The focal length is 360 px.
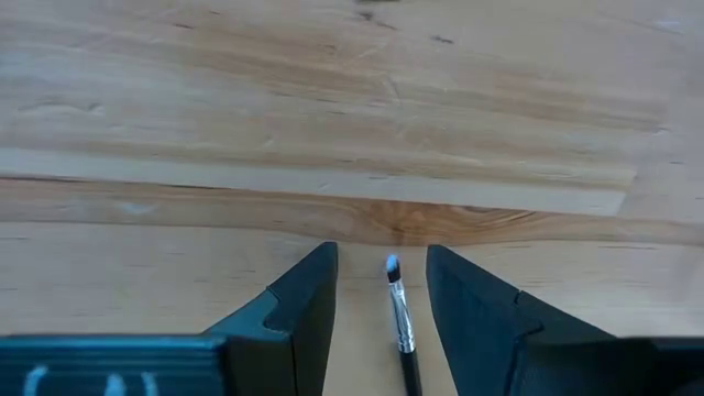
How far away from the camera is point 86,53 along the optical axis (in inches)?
3.04

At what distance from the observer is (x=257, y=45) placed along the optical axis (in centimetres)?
8.3

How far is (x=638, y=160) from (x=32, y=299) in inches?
7.58

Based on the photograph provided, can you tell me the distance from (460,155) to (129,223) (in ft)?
0.312

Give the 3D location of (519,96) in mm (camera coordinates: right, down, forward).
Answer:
(47, -30, 100)

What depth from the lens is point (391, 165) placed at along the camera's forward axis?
10.3 cm

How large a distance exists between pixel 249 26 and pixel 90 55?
0.115 ft

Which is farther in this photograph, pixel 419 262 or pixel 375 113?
pixel 419 262

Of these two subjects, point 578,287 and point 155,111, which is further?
point 578,287

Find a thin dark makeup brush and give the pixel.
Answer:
(398, 319)

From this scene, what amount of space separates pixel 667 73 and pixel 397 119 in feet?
0.273

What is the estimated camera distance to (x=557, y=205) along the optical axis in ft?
0.394

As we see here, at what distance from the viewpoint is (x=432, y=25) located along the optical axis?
3.45 inches

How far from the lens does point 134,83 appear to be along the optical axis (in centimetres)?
8.1

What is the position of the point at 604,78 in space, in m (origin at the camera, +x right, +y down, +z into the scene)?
(0.072, -0.036, 0.102)

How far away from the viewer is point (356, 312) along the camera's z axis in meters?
0.125

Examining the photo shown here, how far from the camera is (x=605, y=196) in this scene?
122 mm

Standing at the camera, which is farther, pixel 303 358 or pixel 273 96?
pixel 273 96
